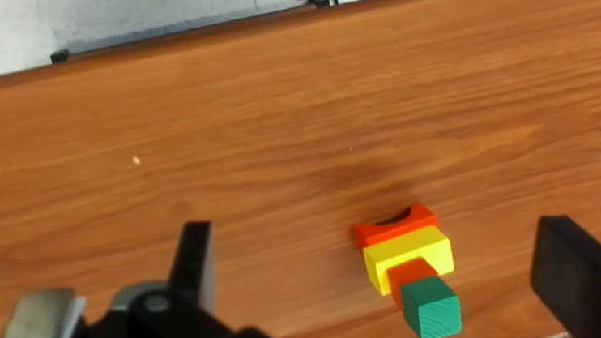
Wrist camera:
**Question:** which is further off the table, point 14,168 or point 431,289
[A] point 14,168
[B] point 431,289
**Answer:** B

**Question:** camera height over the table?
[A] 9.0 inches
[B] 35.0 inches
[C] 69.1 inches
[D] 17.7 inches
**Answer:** D

